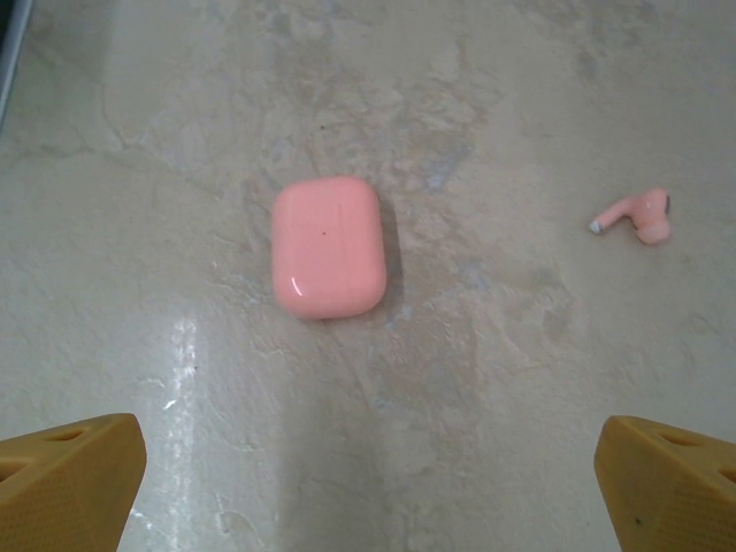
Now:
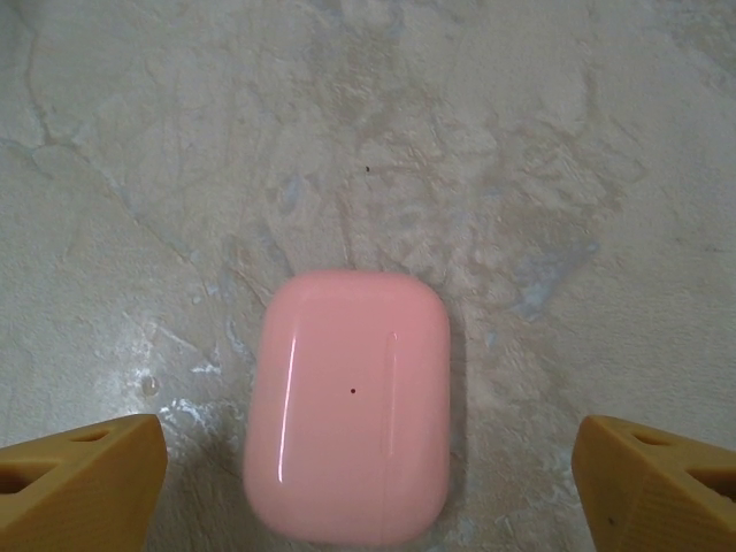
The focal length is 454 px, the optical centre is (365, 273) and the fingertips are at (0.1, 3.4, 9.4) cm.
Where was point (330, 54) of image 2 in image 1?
[288, 62]
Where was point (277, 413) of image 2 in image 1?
[285, 254]
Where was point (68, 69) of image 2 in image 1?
[127, 103]
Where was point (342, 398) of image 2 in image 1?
[318, 238]
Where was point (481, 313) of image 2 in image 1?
[403, 197]
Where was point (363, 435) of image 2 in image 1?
[332, 255]
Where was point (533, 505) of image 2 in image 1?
[444, 293]
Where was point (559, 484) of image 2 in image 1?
[459, 280]
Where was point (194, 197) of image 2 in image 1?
[219, 162]
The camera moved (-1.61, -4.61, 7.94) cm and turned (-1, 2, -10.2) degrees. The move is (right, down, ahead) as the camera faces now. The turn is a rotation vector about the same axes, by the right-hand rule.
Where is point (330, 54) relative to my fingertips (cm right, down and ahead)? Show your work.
Same point in image 1: (288, 62)
Lens distortion: small
With the camera's turn undone = (288, 62) rotated by (1, -2, 10.2) degrees = (311, 39)
Disparity in x = 311 − 330 = -19 px
Pixels from centre = 311 − 365 = -54 px
Depth = (focal length × move right − pixels from centre × move ahead) / disparity = (454 × (-1.61) − (-54) × 7.94) / (-19) = (-730.94 − (-428.76)) / (-19) = -302.18 / (-19) = 15.9 cm
Right of the camera = (x − centre x) × depth / focal length = (330 − 365) × 15.9 / 454 = -1.2 cm
Down from the camera = (y − centre y) × depth / focal length = (54 − 273) × 15.9 / 454 = -7.7 cm
Offset = (right, down, depth) − fingertips = (-1.2, -7.7, 15.9) − (0.1, 3.4, 9.4) = (-1.3, -11.1, 6.5) cm
Is that point where the fingertips would close? no
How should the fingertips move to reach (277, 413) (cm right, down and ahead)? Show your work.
Same point in image 1: (285, 254)
Lens distortion: small
With the camera's turn undone = (285, 254) rotated by (1, -2, 10.2) degrees = (274, 231)
Disparity in y = 231 − 413 = -182 px
Pixels from centre = 231 − 273 = -42 px
Depth = (focal length × move down − pixels from centre × move ahead) / disparity = (454 × (-4.61) − (-42) × 7.94) / (-182) = (-2092.94 − (-333.48)) / (-182) = -1759.46 / (-182) = 9.7 cm
Right of the camera = (x − centre x) × depth / focal length = (277 − 365) × 9.7 / 454 = -1.9 cm
Down from the camera = (y − centre y) × depth / focal length = (413 − 273) × 9.7 / 454 = 3.0 cm
Offset = (right, down, depth) − fingertips = (-1.9, 3.0, 9.7) − (0.1, 3.4, 9.4) = (-2.0, -0.4, 0.3) cm
Is that point where the fingertips would close? yes
